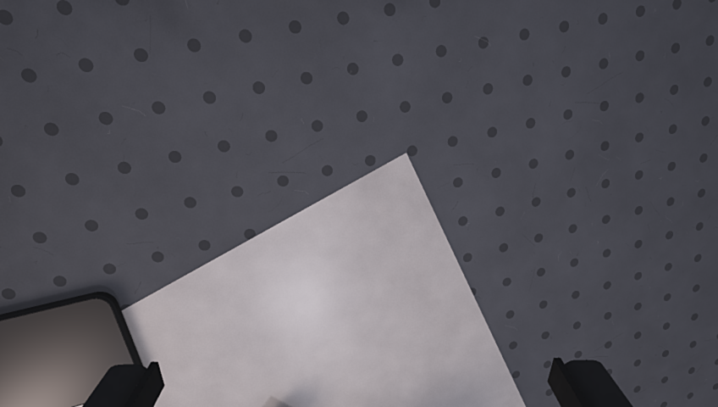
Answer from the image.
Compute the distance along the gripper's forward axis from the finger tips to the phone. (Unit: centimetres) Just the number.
12.0
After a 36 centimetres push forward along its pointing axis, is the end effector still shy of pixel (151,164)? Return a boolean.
false
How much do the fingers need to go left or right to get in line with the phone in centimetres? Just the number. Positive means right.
-19.6
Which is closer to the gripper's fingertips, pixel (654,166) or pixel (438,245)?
pixel (438,245)
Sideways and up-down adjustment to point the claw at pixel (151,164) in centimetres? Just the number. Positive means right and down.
(-13.0, -0.6)
